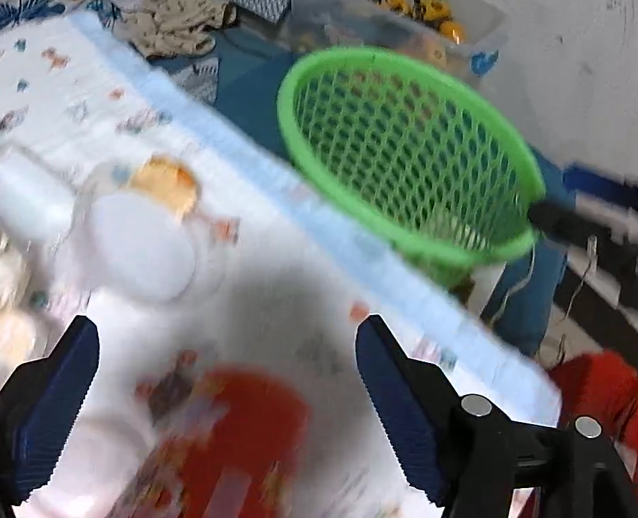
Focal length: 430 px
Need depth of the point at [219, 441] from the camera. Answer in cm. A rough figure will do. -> ~15 centimeters
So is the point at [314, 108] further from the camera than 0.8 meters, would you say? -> no
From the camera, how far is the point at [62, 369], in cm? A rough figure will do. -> ~8 centimeters
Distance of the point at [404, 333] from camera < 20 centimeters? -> no
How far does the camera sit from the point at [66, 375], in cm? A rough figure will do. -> ~8 centimeters
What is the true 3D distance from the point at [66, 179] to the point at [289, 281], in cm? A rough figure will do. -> ~18 centimeters
